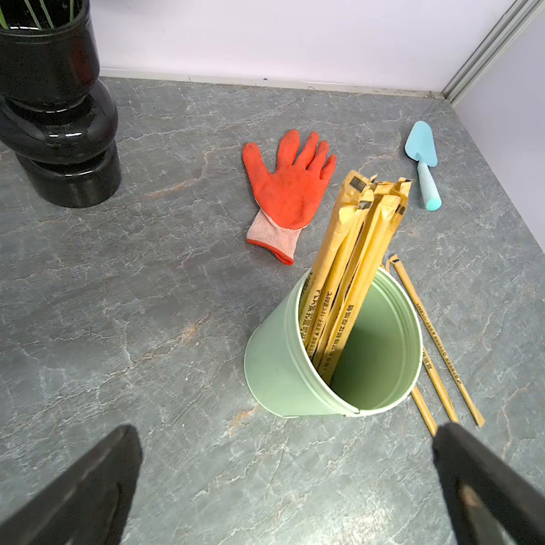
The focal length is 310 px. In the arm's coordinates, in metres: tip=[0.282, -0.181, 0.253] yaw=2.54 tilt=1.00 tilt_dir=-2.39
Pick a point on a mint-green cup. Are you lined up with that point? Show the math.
Mint-green cup: at (382, 356)
Going straight down, the gripper lands at: (199, 444)
Offset right in the image ≈ 0.118 m
Offset up in the image ≈ 0.057 m
Image right, in the arm's axes = (cos(yaw), sin(yaw)) = (cos(2.54), sin(2.54)) = (-0.824, 0.566)
Image up, in the arm's axes = (-sin(yaw), cos(yaw)) = (-0.566, -0.824)
Move = offset right × image right + offset up × image up = 0.118 × (-0.824, 0.566) + 0.057 × (-0.566, -0.824) = (-0.129, 0.020) m
Goal = tip + move = (0.282, -0.181) + (-0.129, 0.020) = (0.153, -0.161) m
Length of the move = √((-0.129)² + 0.020²) = 0.131 m
Lined up (within 0.02 m)? 0.131 ≥ 0.02, so no
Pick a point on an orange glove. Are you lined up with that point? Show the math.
Orange glove: at (288, 191)
Going straight down, the gripper lands at: (199, 444)
Offset right in the image ≈ 0.084 m
Offset up in the image ≈ 0.298 m
Image right, in the arm's axes = (cos(yaw), sin(yaw)) = (cos(2.54), sin(2.54)) = (-0.824, 0.566)
Image up, in the arm's axes = (-sin(yaw), cos(yaw)) = (-0.566, -0.824)
Move = offset right × image right + offset up × image up = 0.084 × (-0.824, 0.566) + 0.298 × (-0.566, -0.824) = (-0.238, -0.198) m
Goal = tip + move = (0.282, -0.181) + (-0.238, -0.198) = (0.044, -0.379) m
Length of the move = √((-0.238)² + (-0.198)²) = 0.310 m
Lined up (within 0.02 m)? 0.310 ≥ 0.02, so no
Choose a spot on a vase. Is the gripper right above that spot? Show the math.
Vase: at (48, 110)
Going straight down, the gripper lands at: (199, 444)
Offset right in the image ≈ -0.162 m
Offset up in the image ≈ 0.224 m
Image right, in the arm's axes = (cos(yaw), sin(yaw)) = (cos(2.54), sin(2.54)) = (-0.824, 0.566)
Image up, in the arm's axes = (-sin(yaw), cos(yaw)) = (-0.566, -0.824)
Move = offset right × image right + offset up × image up = -0.162 × (-0.824, 0.566) + 0.224 × (-0.566, -0.824) = (0.007, -0.276) m
Goal = tip + move = (0.282, -0.181) + (0.007, -0.276) = (0.289, -0.457) m
Length of the move = √(0.007² + (-0.276)²) = 0.276 m
Lined up (within 0.02 m)? 0.276 ≥ 0.02, so no
